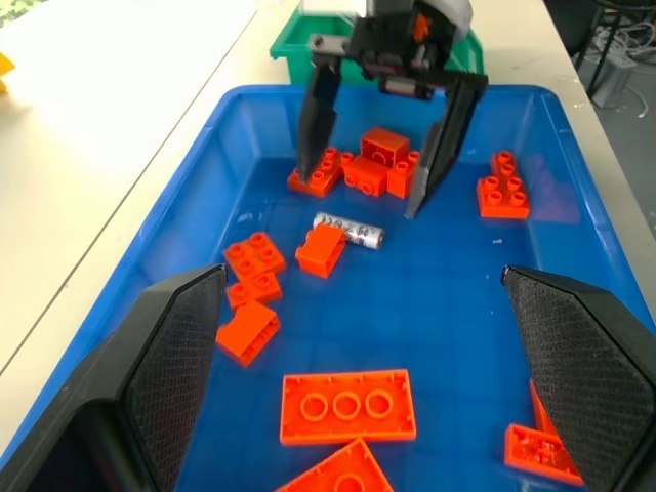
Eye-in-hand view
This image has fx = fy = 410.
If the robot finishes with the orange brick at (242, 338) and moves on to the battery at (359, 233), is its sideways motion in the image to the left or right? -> right
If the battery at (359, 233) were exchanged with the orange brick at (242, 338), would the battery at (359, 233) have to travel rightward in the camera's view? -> no
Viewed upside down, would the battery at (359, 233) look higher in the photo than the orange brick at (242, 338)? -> no
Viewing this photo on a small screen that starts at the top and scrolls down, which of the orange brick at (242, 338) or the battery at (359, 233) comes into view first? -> the battery
